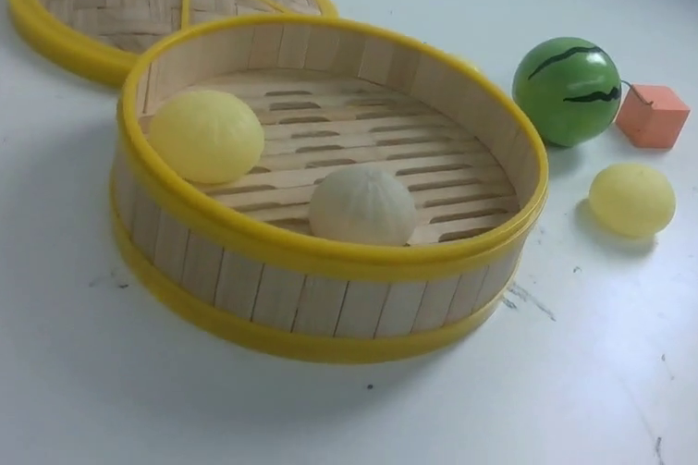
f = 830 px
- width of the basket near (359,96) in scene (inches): 7.8
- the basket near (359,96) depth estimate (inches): 20.3
